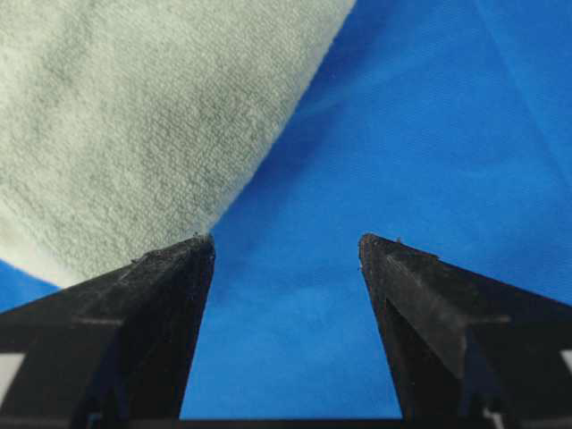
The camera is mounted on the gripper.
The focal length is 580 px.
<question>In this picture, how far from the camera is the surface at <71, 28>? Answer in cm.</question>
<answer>~27 cm</answer>
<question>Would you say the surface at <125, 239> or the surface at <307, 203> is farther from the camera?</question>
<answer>The surface at <307, 203></answer>
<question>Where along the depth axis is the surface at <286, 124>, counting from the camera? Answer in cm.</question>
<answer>~30 cm</answer>
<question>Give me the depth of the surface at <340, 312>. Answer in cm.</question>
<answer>~30 cm</answer>
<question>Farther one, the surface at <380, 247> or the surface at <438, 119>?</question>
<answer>The surface at <438, 119></answer>
